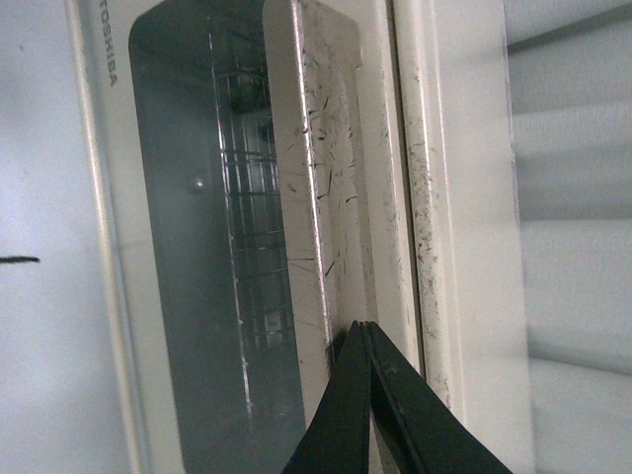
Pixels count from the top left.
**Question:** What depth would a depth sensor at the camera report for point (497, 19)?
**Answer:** 23.5 centimetres

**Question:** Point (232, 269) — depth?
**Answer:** 27.3 centimetres

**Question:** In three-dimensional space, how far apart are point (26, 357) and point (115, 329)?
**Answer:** 4.4 centimetres

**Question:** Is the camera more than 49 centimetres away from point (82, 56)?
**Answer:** Nope

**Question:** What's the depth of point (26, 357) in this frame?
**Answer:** 19.7 centimetres

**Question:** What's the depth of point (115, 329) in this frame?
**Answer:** 22.9 centimetres

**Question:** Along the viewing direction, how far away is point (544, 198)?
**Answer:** 27.0 centimetres

